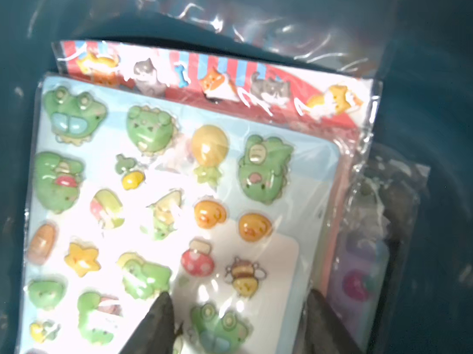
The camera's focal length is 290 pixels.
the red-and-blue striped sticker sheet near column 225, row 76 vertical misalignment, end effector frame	6.6 cm up.
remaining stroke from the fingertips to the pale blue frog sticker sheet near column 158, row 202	1.2 cm.
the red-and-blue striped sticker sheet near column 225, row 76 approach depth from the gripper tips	2.2 cm.
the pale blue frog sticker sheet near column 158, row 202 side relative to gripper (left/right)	Left.
